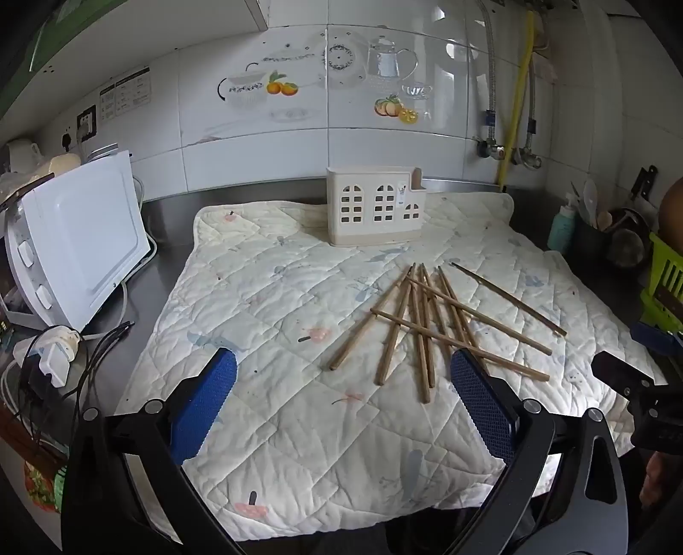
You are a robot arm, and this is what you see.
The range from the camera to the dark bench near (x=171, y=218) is 520 mm.
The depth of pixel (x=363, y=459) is 176 mm.
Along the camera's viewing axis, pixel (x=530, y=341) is 268 mm out.
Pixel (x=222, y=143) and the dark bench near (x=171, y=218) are 216 mm apart.
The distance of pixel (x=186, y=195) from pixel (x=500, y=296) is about 653 mm.
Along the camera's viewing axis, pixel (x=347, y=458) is 177 mm out.
